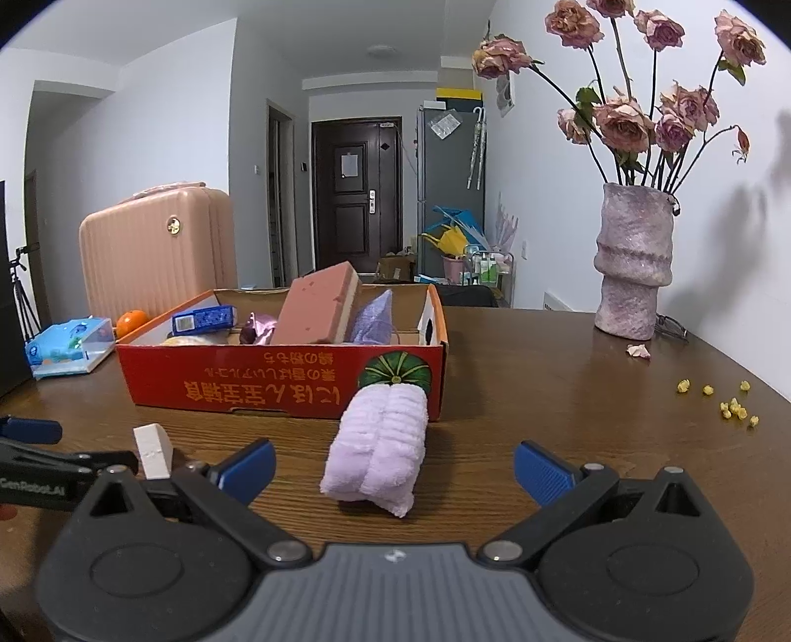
What gripper opening do I need for the rolled lilac towel? I need it in millimeters.
54mm
In terms of distance to the camera, which is greater: the red cardboard box or the rolled lilac towel?
The red cardboard box
